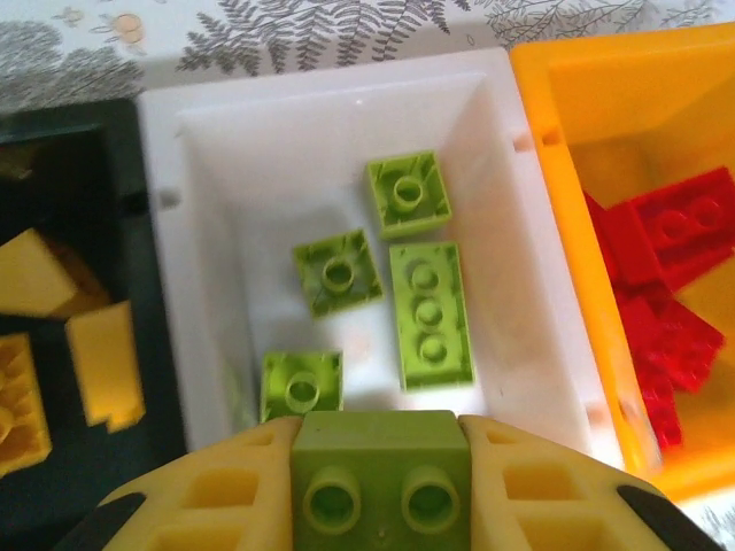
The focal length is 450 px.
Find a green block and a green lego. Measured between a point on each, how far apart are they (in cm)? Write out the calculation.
Green block: pixel (427, 274), depth ≈ 20.1 cm
Green lego: pixel (407, 183), depth ≈ 19.5 cm
Gap in the image plane ≈ 4.1 cm
Depth gap = 20.1 - 19.5 = 0.6 cm
Total distance = sqrt(gap in the image plane^2 + depth gap^2) = sqrt(4.1^2 + 0.6^2) = 4.1 cm
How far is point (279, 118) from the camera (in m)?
0.147
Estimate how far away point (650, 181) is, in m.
0.234
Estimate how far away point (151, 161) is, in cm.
13.0
